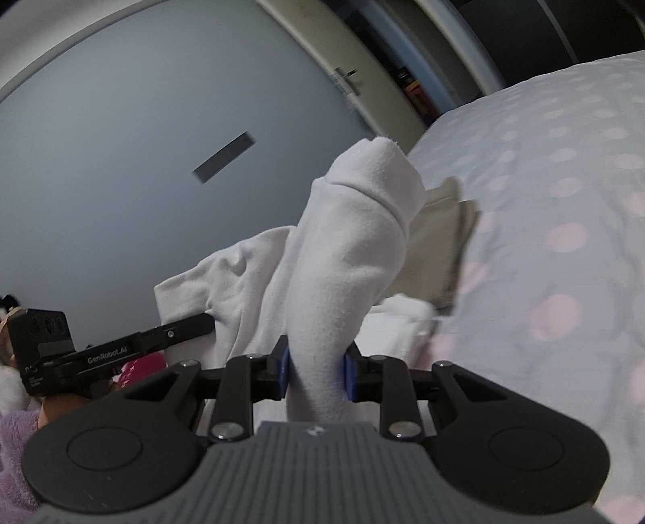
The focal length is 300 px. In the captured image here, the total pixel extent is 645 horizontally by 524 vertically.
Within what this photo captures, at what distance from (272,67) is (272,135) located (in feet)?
1.774

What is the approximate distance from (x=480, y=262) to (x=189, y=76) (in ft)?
6.042

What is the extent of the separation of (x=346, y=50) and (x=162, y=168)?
1682 mm

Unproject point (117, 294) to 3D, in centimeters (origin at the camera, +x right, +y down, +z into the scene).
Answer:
(-102.5, 11.8, 130.1)

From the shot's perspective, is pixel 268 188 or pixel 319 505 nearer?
pixel 319 505

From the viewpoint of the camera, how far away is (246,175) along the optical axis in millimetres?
1647

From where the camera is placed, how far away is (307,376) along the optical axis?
0.111 meters

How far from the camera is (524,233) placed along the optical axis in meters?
0.450

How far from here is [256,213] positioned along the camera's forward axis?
1683 mm

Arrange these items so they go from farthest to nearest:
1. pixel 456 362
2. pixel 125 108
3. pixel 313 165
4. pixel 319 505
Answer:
1. pixel 313 165
2. pixel 125 108
3. pixel 456 362
4. pixel 319 505

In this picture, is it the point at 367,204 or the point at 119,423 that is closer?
the point at 119,423

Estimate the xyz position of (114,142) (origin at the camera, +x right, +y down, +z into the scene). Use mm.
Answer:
(-1101, -696, 1258)

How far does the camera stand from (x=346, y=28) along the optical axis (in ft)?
6.591

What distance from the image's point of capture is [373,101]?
1.992 metres

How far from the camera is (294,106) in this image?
70.10 inches

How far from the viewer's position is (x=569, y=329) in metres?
0.274

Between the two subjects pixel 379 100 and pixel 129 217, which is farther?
pixel 379 100

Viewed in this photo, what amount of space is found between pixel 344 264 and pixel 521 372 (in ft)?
1.039

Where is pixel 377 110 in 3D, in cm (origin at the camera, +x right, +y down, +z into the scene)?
(45.4, -119.9, 200.1)

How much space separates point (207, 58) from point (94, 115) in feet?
2.574

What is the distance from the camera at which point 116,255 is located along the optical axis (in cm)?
129.9

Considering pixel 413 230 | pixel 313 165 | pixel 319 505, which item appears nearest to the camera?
pixel 319 505

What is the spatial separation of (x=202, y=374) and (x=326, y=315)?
0.052 meters
